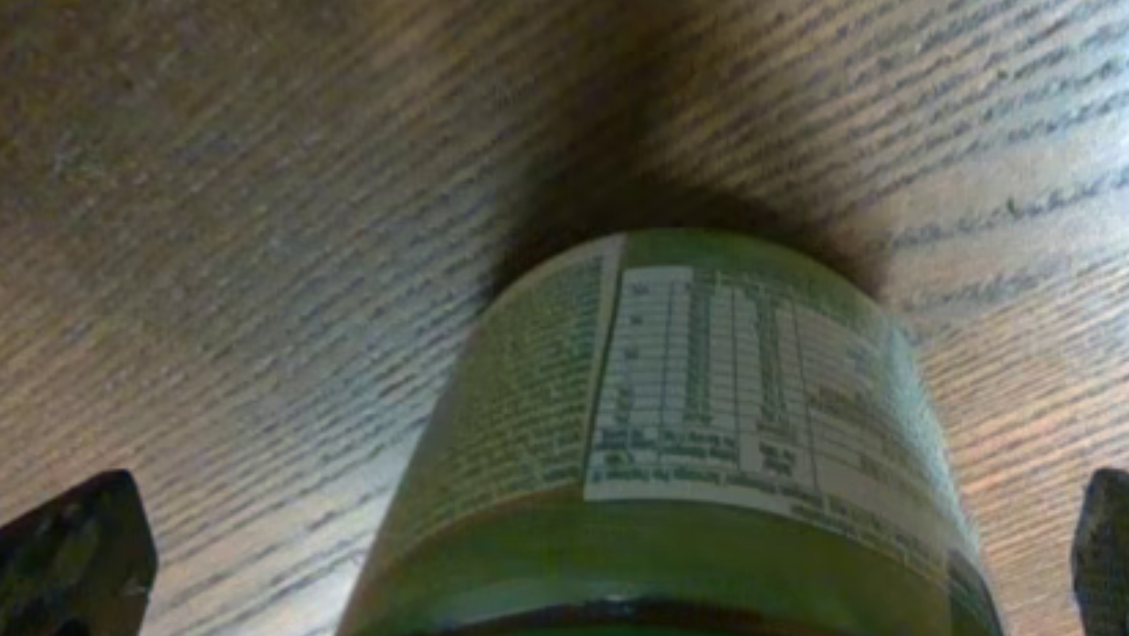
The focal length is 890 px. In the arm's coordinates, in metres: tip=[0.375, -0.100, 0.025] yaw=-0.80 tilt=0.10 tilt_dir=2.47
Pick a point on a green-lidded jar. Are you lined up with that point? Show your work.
Green-lidded jar: pixel (672, 522)
Spot straight below the gripper: (644, 334)
Error right in the image ≈ 0.007 m
Error up in the image ≈ 0.017 m (as if seen from straight overhead; perspective puts the point's pixel below the landing spot)
Image right, in the arm's axes = (cos(yaw), sin(yaw)) = (cos(-0.80), sin(-0.80)) = (0.697, -0.717)
Image up, in the arm's axes = (-sin(yaw), cos(yaw)) = (0.717, 0.697)
Move = error right * image right + error up * image up = 0.007 * (0.697, -0.717) + 0.017 * (0.717, 0.697) = (0.017, 0.007) m
Target = tip + move = (0.375, -0.100) + (0.017, 0.007) = (0.392, -0.093) m
Length of the move = sqrt(0.017^2 + 0.007^2) = 0.018 m
Lined up (within 0.02 m)? 0.018 < 0.02, so yes
